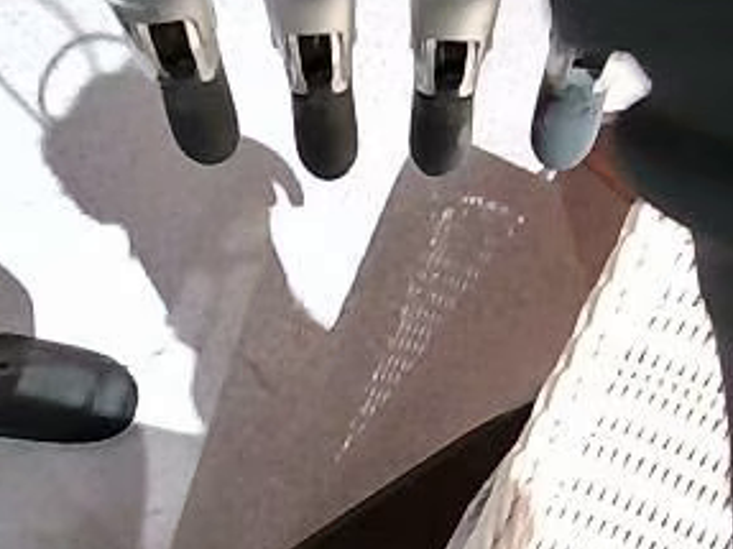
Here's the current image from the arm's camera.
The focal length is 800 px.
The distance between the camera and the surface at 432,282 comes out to 595 millimeters.
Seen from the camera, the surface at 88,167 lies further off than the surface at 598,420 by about 237 millimeters.
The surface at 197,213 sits 558 millimeters from the camera.
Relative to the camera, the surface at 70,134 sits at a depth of 538 millimeters.
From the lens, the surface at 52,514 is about 534 millimeters away.
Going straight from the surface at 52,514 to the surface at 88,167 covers 239 millimeters.
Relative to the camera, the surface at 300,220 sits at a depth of 573 millimeters.
